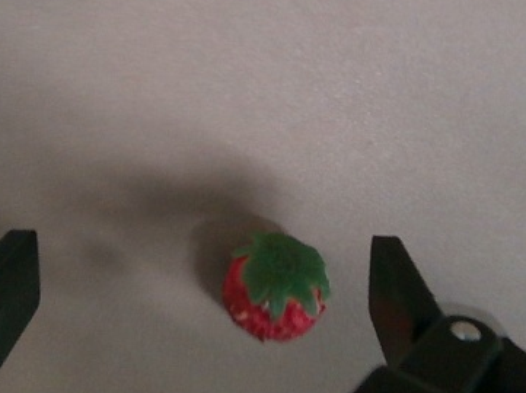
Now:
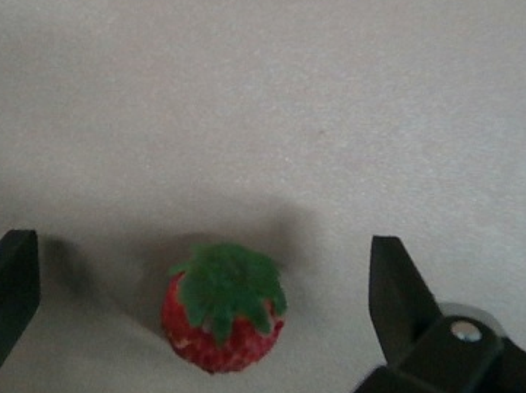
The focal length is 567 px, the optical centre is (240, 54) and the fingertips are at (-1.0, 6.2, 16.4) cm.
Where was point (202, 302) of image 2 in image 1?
[263, 284]
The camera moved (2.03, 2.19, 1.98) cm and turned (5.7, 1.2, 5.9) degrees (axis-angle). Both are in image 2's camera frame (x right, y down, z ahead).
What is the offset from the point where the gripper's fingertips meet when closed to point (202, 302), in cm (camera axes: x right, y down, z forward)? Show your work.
Same point in image 1: (263, 284)
Lens distortion: small
With the camera's turn undone = (263, 284) rotated by (-5.7, -1.2, -5.9) degrees = (280, 349)
Shift in x = 280 - 202 = 78 px
Pixels from centre = 280 - 240 = 40 px
Depth = (focal length * move right - pixels from centre * move ahead) / shift = (567 * 2.03 - 40 * 1.98) / 78 = (1151.01 - 79.2) / 78 = 1071.81 / 78 = 13.7 cm
Right of the camera = (x - centre x) * depth / focal length = (202 - 240) * 13.7 / 567 = -0.9 cm
Down from the camera = (y - centre y) * depth / focal length = (302 - 54) * 13.7 / 567 = 6.0 cm
Offset = (right, down, depth) - fingertips = (-0.9, 6.0, 13.7) - (-1.0, 6.2, 16.4) = (0.1, -0.2, -2.7) cm
Between the fingers? maybe
